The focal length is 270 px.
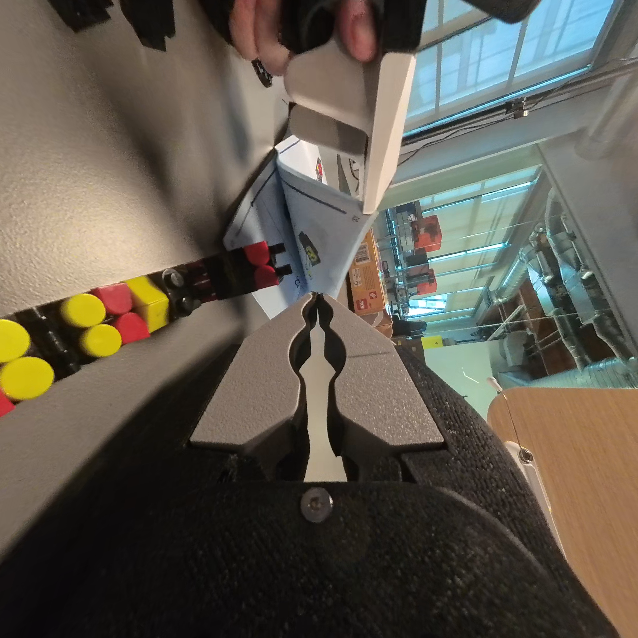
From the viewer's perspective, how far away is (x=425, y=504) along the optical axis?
50 mm

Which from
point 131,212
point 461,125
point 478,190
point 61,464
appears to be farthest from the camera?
point 478,190

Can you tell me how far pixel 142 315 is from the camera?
76 millimetres

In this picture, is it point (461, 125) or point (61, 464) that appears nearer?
point (61, 464)

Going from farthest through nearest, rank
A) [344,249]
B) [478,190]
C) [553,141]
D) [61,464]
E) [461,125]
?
1. [478,190]
2. [553,141]
3. [461,125]
4. [344,249]
5. [61,464]

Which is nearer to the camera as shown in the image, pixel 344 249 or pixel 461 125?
pixel 344 249

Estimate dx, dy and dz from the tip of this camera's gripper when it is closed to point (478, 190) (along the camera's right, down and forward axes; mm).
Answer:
(2316, -1849, 3729)

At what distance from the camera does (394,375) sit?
8.3 centimetres

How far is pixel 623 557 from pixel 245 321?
1.260 feet

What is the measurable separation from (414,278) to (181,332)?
515.0 cm

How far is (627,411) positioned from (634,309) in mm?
2818

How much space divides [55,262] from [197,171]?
3.06 inches

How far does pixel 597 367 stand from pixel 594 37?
324.4cm

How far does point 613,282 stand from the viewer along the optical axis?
87.51 inches

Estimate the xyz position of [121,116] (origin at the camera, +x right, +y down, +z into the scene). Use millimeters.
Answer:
(-66, -68, 90)

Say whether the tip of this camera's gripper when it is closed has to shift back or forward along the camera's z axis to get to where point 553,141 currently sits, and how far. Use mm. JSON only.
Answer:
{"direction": "forward", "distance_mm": 2617}

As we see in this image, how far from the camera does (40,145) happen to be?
6.7 cm

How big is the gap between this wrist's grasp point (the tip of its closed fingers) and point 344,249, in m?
0.030

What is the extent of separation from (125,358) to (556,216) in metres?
4.372

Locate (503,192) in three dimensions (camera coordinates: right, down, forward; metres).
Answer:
(2.718, -1.857, 3.942)

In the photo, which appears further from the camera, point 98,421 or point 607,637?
point 98,421

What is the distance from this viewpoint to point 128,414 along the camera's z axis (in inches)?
3.04

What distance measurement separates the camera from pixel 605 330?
9.185ft

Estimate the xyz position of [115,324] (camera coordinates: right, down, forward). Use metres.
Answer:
(-0.053, 0.001, 0.069)

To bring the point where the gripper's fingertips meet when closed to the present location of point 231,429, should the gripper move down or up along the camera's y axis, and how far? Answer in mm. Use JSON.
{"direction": "down", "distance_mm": 42}

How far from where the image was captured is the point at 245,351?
0.307 feet

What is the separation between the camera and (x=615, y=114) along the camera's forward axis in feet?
7.267
